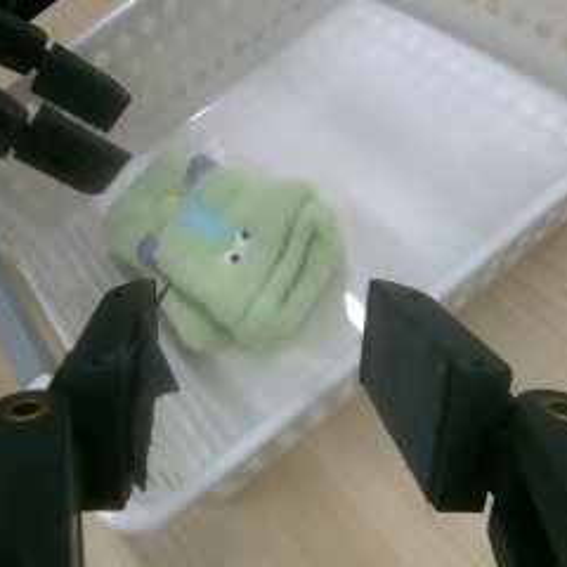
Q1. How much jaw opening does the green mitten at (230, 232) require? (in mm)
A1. From the image, the width of the green mitten at (230, 232) is estimated at 72 millimetres.

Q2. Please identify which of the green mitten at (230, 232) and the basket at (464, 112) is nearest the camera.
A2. In the depth comparison of the green mitten at (230, 232) and the basket at (464, 112), the closer one is the green mitten.

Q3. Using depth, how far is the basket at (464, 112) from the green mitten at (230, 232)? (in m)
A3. The basket at (464, 112) and the green mitten at (230, 232) sit about 0.149 metres from each other.

